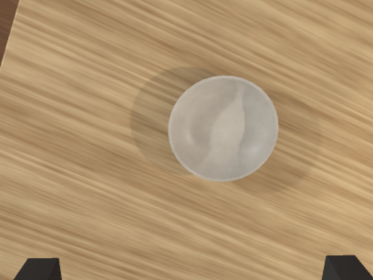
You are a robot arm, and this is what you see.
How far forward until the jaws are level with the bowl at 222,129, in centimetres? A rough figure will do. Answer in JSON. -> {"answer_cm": 31}
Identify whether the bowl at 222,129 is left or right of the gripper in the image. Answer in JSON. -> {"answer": "right"}
